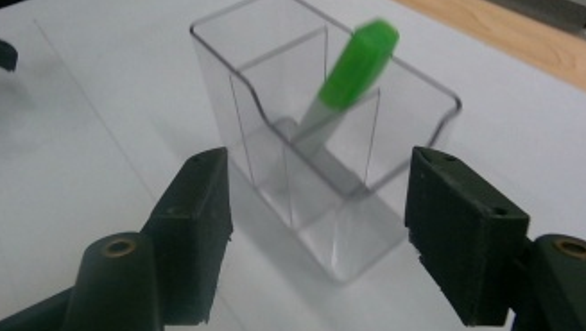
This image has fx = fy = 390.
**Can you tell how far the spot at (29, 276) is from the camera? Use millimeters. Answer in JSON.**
{"answer_mm": 224}

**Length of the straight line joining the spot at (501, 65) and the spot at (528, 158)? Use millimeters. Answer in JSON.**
{"answer_mm": 99}

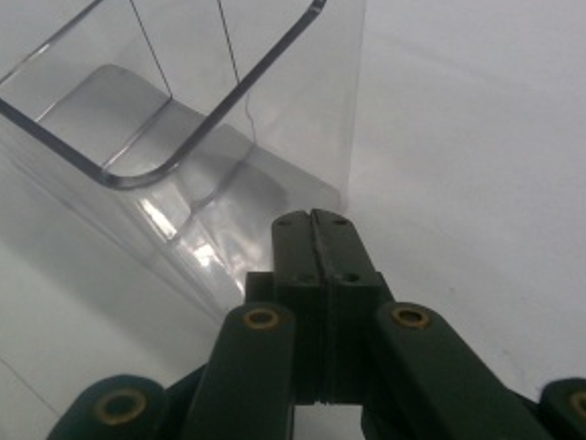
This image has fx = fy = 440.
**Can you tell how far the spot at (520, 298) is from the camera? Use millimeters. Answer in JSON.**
{"answer_mm": 133}

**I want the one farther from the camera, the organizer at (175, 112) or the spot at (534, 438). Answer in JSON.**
{"answer": "organizer at (175, 112)"}

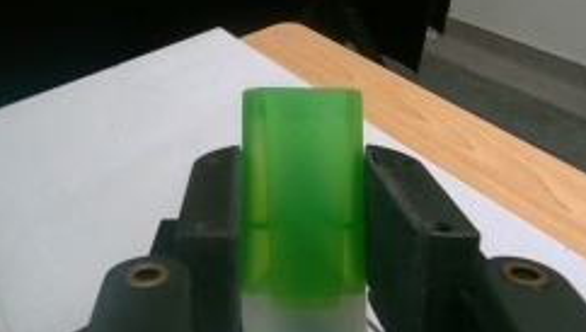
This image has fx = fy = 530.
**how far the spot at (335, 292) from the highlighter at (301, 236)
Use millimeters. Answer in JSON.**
{"answer_mm": 10}

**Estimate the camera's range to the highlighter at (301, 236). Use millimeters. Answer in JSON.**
{"answer_mm": 81}

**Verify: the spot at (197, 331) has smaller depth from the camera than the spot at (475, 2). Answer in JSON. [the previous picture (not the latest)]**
{"answer": true}

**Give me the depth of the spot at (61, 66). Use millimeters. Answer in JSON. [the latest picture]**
{"answer_mm": 900}

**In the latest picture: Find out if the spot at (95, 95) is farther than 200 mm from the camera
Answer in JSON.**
{"answer": true}

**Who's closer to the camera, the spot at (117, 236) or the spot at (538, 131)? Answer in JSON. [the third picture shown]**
{"answer": "spot at (117, 236)"}

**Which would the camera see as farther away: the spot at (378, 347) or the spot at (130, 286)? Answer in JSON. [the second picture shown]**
{"answer": "spot at (130, 286)"}

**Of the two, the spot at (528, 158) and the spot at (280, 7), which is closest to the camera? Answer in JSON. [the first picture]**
{"answer": "spot at (280, 7)"}

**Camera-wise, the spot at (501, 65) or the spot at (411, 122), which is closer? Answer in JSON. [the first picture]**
{"answer": "spot at (411, 122)"}

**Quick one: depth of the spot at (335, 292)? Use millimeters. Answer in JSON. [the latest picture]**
{"answer_mm": 80}

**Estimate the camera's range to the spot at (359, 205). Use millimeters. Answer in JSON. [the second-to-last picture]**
{"answer_mm": 150}

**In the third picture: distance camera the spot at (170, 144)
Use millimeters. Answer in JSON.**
{"answer_mm": 413}

